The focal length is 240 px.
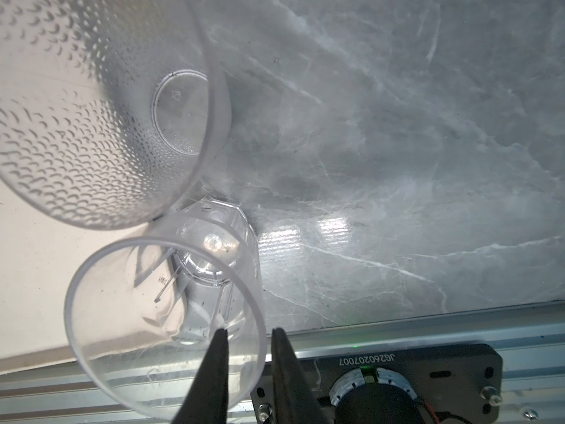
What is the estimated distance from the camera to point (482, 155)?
169 mm

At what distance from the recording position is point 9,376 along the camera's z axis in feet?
0.686

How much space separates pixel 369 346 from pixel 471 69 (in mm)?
192

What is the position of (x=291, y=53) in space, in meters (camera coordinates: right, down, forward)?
(0.005, -0.091, 0.145)

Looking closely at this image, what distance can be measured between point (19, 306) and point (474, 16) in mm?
385

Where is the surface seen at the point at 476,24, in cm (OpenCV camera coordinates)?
(10.9, -10.0, 14.8)

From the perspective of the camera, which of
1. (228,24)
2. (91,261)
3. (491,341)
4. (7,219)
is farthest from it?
(491,341)

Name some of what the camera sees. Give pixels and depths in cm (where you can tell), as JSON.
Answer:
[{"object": "clear glass", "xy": [142, 352]}, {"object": "tabletop", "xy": [399, 184], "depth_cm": 17.2}, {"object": "dotted glass", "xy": [69, 110]}]

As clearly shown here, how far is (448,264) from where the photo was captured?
0.624 feet

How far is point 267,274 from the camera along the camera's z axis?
0.187 meters

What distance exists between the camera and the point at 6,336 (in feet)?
0.627

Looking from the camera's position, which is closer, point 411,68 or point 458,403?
point 411,68

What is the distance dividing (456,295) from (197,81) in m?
0.235

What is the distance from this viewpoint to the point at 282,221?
175mm

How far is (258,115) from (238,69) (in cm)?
2.8

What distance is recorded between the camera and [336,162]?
0.542 ft

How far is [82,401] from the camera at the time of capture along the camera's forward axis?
22.1 cm

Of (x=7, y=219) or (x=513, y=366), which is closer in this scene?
(x=7, y=219)
